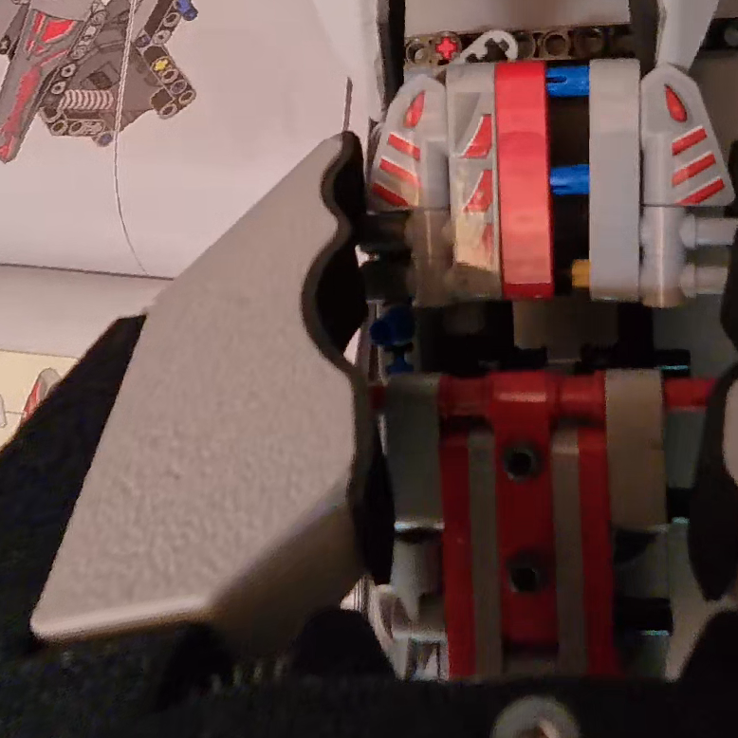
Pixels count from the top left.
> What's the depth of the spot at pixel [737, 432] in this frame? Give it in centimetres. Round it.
7
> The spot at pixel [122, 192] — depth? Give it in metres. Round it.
0.20
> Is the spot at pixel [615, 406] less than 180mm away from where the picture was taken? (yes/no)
yes
